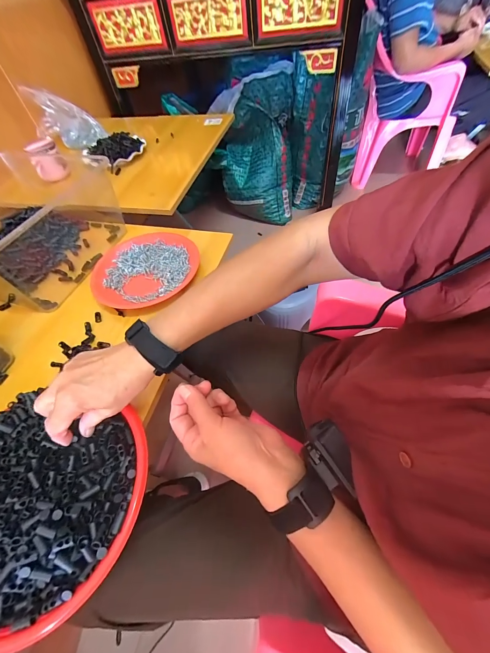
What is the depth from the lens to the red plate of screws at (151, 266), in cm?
50.8
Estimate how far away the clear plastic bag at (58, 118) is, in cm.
86.6
